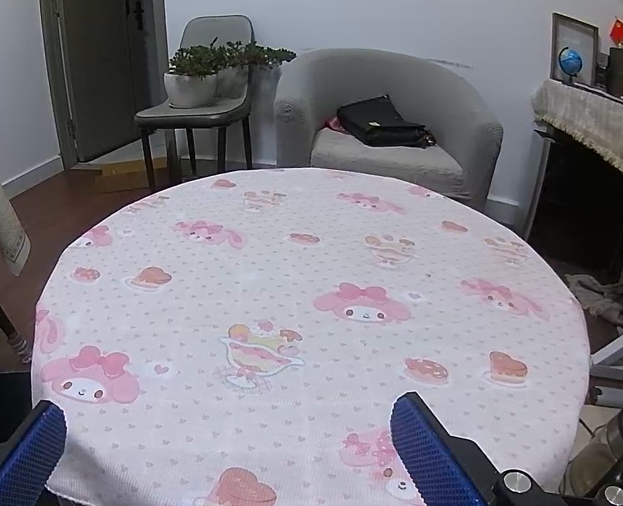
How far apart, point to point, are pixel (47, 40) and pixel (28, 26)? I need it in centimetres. 17
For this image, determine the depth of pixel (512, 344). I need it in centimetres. 27
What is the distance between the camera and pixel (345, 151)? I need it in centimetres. 121
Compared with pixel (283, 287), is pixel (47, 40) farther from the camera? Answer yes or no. Yes
